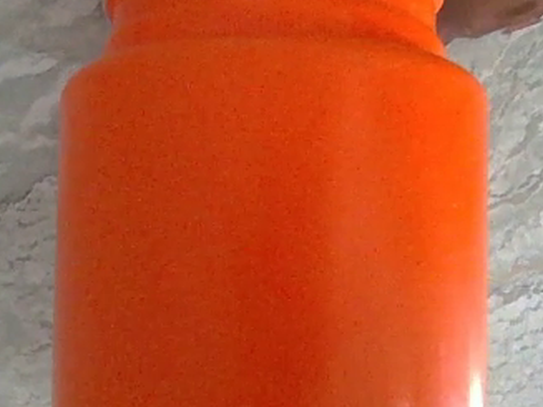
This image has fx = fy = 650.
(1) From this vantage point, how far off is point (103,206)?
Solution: The depth is 0.064 m.
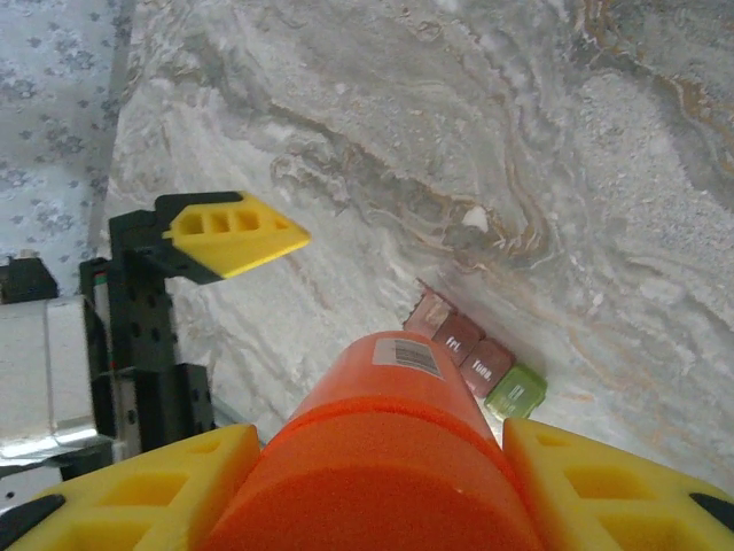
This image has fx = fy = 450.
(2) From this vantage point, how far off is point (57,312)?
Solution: The depth is 0.132 m.
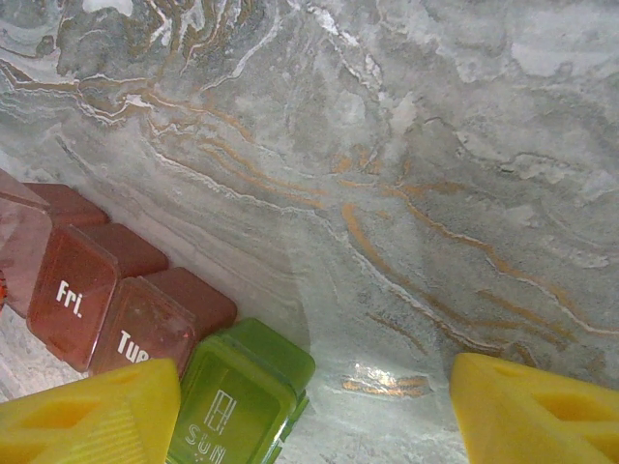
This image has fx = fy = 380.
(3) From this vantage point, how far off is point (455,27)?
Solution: The depth is 0.087 m.
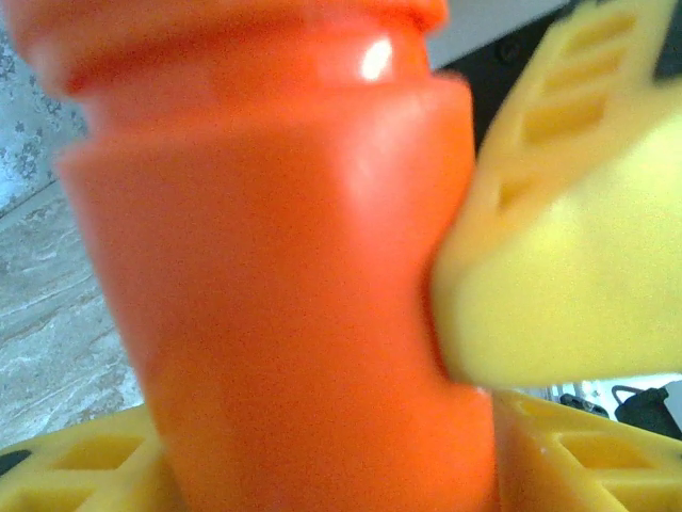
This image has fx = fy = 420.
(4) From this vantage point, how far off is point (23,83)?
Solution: The depth is 0.461 m.
